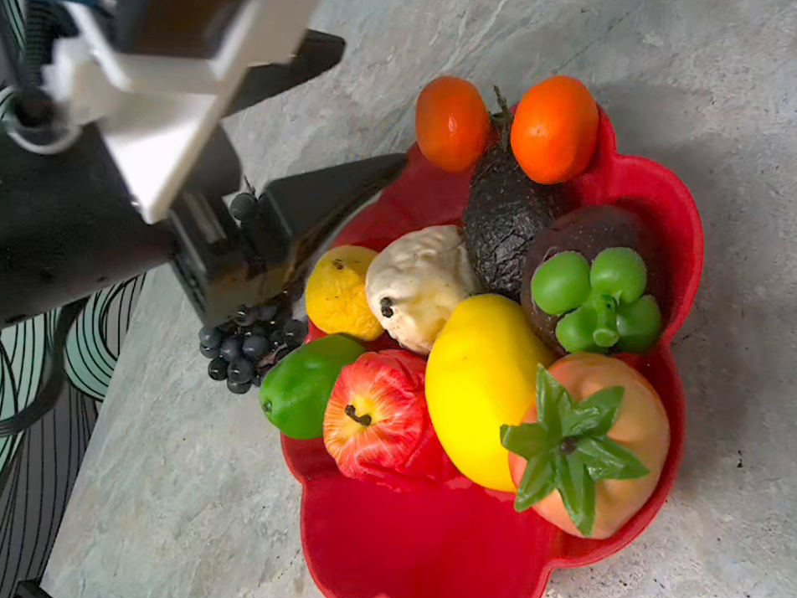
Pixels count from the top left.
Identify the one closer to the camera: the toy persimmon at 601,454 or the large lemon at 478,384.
The toy persimmon is nearer the lens.
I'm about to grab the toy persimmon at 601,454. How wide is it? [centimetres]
4.6 centimetres
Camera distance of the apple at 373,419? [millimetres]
Around 272 millimetres.
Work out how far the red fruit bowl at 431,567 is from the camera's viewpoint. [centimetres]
Approximately 27.0 centimetres.
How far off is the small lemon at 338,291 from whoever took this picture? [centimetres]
About 32.6 centimetres.
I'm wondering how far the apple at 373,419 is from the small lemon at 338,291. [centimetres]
roughly 8.6 centimetres
